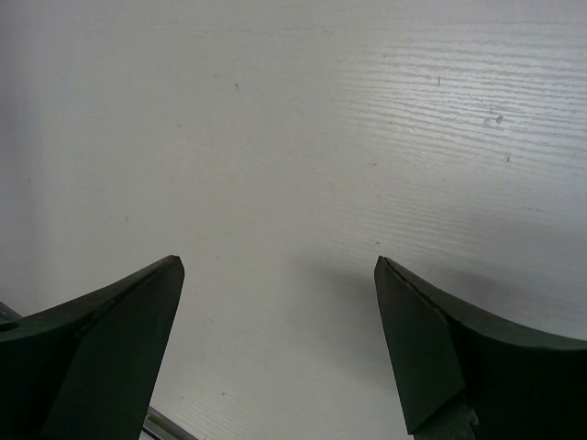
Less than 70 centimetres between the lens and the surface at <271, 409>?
yes
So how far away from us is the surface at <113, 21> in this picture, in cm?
approximately 34.6 centimetres
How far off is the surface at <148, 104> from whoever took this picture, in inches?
approximately 13.2 inches
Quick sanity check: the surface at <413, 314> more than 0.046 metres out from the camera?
yes
